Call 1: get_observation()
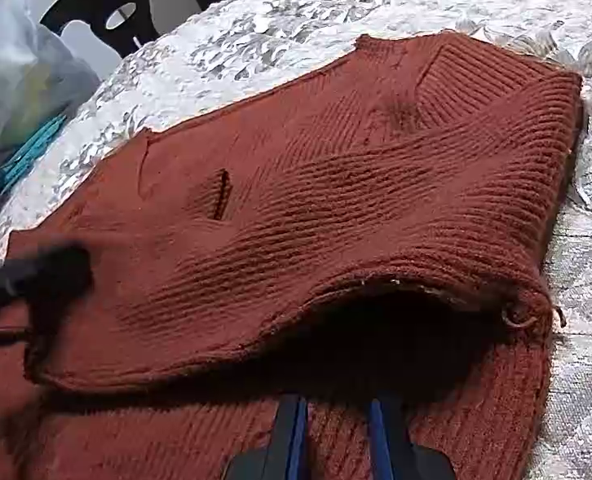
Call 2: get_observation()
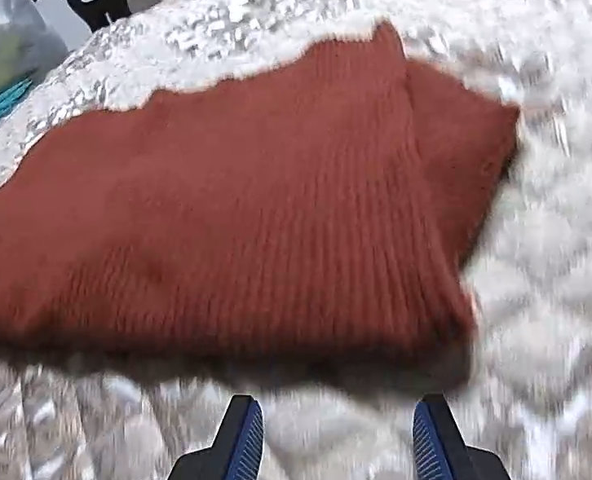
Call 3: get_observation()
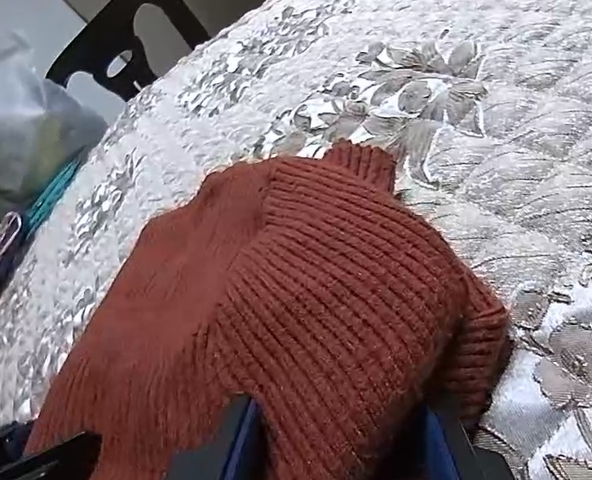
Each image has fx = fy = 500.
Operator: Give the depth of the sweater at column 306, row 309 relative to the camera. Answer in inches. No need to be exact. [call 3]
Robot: It's 5 inches away.
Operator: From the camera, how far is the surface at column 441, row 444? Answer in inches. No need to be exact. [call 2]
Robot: That's 4 inches.
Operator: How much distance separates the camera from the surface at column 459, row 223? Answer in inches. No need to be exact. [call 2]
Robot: It's roughly 6 inches from the lens.
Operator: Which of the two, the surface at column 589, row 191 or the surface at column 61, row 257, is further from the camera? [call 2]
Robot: The surface at column 61, row 257 is more distant.
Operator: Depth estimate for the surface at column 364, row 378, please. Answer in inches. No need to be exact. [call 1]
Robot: It's 5 inches away.
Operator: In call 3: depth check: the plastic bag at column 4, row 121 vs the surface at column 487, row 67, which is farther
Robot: The plastic bag at column 4, row 121 is further away.
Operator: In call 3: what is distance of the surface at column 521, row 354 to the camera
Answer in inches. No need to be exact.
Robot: Estimated at 5 inches.
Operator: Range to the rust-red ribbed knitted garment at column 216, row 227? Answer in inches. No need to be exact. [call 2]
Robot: It's 7 inches away.
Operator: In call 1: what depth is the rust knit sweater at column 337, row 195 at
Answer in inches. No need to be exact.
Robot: It's about 7 inches away.
